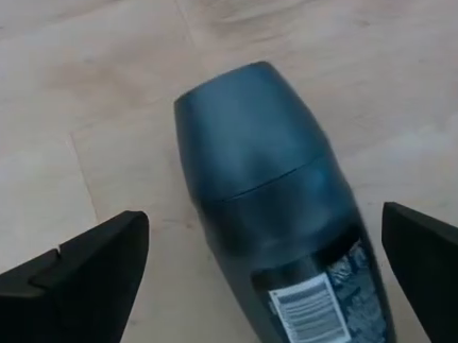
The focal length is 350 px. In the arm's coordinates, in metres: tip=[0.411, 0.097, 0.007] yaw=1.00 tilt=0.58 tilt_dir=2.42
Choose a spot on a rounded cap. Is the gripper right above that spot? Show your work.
Rounded cap: at (250, 131)
Going straight down, the gripper lands at: (263, 215)
Gap right in the image ≈ -0.008 m
Gap up in the image ≈ 0.018 m
Image right, in the arm's axes = (cos(yaw), sin(yaw)) = (cos(1.00), sin(1.00)) = (0.540, 0.841)
Image up, in the arm's axes = (-sin(yaw), cos(yaw)) = (-0.841, 0.540)
Move = gap right × image right + gap up × image up = -0.008 × (0.540, 0.841) + 0.018 × (-0.841, 0.540) = (-0.019, 0.003) m
New position = tip + move = (0.411, 0.097) + (-0.019, 0.003) = (0.392, 0.100) m
Distance to move = √((-0.019)² + 0.003²) = 0.019 m
Lined up (within 0.02 m)? 0.019 < 0.02, so yes
